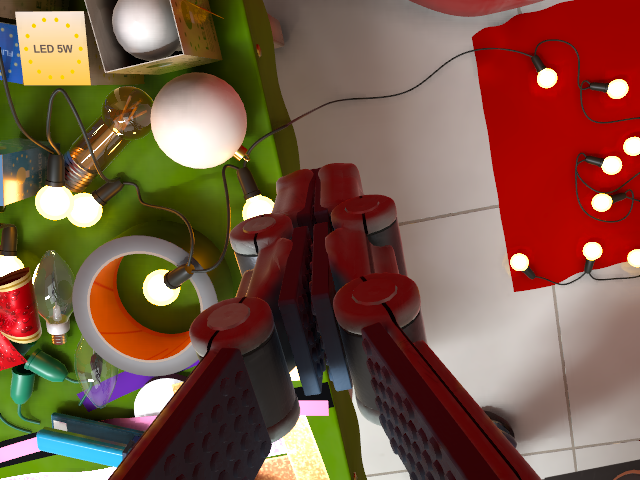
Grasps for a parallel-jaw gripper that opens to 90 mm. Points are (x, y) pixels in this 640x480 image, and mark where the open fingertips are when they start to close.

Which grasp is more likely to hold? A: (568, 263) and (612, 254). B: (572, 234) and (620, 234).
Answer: A

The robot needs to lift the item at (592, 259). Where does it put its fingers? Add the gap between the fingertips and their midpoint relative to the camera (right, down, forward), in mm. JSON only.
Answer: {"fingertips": [[565, 257], [613, 254]], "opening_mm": 64, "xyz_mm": [378, 22, 845]}

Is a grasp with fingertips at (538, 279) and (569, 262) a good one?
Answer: No

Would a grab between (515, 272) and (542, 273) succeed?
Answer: No

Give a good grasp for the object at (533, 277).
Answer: [[506, 273], [533, 251]]

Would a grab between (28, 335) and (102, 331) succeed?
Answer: No

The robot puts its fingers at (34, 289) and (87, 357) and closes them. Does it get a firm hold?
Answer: Yes

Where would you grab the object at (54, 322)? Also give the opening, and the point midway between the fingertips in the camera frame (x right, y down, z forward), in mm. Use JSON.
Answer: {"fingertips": [[43, 315], [83, 326]], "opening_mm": 32, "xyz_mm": [-199, 63, 467]}

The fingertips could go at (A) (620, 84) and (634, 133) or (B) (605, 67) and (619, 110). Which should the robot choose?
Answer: B

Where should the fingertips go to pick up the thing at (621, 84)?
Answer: [[602, 64], [615, 114]]

